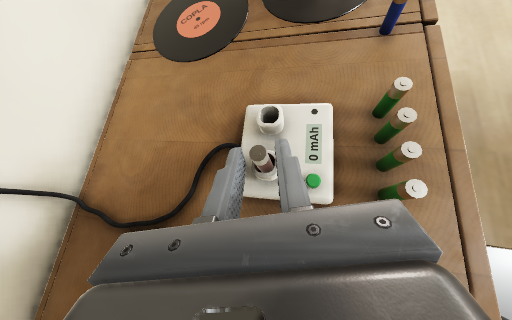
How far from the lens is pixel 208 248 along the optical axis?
0.206 feet

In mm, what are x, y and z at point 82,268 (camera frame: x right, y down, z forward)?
(-212, 133, 223)

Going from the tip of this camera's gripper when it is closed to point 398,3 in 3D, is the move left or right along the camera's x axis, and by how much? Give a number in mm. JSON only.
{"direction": "right", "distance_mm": 148}

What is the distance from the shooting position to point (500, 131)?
2.982 ft

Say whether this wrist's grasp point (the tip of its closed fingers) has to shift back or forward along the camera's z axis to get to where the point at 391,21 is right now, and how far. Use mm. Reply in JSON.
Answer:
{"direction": "forward", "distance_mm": 57}

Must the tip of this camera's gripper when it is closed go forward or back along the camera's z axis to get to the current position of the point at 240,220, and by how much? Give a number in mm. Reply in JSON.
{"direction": "back", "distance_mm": 85}

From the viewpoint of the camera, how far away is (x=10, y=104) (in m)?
0.203

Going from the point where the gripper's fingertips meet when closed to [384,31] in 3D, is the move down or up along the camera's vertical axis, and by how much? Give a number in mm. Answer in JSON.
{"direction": "up", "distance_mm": 152}

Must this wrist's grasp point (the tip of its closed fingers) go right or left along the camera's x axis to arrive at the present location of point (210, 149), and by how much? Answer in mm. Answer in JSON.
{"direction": "left", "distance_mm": 62}

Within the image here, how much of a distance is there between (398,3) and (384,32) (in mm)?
33

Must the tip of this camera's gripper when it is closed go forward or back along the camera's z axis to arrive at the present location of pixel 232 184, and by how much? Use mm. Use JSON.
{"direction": "back", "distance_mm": 43}

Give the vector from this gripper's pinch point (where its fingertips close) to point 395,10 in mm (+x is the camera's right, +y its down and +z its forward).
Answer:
(150, -159, 46)

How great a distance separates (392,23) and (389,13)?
13mm

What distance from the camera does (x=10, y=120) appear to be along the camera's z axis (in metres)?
0.203

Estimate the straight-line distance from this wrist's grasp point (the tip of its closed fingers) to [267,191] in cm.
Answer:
4.9

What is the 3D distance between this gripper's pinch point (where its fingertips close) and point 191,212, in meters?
0.120

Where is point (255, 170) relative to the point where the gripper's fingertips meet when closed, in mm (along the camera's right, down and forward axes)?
(-4, 15, 14)

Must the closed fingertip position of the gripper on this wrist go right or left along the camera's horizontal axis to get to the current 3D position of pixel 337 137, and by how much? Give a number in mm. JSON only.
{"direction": "right", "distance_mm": 88}

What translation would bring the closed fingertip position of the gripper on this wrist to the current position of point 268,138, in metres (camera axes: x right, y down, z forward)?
(0.010, -0.018, 0.046)
